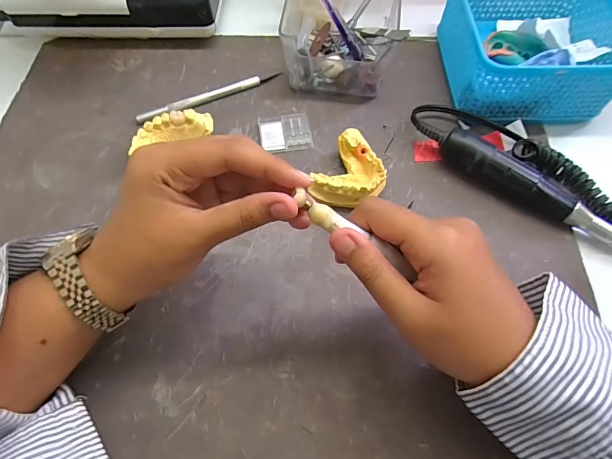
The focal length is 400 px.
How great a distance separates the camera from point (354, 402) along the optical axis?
10.03 inches

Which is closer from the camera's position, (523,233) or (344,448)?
(344,448)

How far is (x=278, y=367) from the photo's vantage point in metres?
0.26

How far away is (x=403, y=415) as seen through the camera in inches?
9.88

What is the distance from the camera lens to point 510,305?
0.626ft

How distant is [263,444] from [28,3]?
1.354 ft

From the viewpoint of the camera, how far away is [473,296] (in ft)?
0.60

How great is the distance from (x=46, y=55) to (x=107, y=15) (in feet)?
0.28

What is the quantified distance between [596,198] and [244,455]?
31.5 cm

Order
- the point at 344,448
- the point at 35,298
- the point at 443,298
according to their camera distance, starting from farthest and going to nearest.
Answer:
the point at 344,448
the point at 35,298
the point at 443,298

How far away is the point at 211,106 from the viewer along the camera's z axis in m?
0.36

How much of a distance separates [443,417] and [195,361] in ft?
0.54

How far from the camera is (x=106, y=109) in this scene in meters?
0.36

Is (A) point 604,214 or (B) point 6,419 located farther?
(A) point 604,214

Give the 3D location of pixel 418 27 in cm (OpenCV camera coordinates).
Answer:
(11.3, -20.4, 40.0)

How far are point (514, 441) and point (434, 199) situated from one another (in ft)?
0.59

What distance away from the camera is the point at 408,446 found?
244mm

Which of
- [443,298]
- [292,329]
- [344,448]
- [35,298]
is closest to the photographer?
[443,298]

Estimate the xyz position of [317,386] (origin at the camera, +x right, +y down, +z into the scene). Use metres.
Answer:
(0.008, 0.103, 0.260)

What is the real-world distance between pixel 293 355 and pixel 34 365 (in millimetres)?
148

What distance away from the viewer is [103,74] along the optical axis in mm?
379

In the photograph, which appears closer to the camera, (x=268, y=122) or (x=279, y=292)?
(x=279, y=292)

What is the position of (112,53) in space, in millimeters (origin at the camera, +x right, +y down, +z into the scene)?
(-192, -174, 390)
